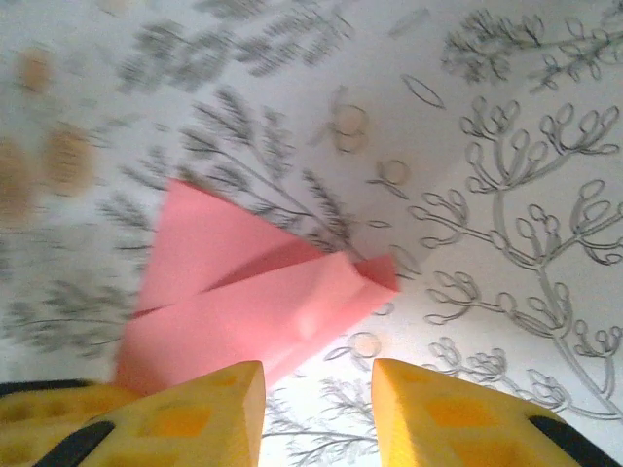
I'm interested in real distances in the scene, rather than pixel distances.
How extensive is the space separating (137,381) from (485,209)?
0.15 m

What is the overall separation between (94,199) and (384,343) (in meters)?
0.12

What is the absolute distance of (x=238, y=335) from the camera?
5.35 inches

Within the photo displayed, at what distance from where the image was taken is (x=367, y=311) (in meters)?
0.12

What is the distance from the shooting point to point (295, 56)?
0.12 meters

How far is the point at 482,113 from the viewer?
0.327 feet

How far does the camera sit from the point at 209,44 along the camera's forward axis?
124mm

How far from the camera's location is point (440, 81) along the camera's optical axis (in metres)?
0.10

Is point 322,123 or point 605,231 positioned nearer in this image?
point 605,231

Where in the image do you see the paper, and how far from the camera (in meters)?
(253,292), 0.131 meters

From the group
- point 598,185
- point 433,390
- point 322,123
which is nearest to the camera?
point 433,390

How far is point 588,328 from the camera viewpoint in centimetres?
9.9

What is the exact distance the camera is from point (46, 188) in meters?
0.16

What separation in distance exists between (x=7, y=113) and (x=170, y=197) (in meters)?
0.09

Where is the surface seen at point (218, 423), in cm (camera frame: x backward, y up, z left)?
(-6.3, -3.2, 1.6)

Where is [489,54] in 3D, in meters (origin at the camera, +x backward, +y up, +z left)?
(-0.097, 0.046, -0.045)

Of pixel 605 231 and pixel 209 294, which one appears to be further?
pixel 209 294

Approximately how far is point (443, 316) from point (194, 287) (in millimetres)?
88
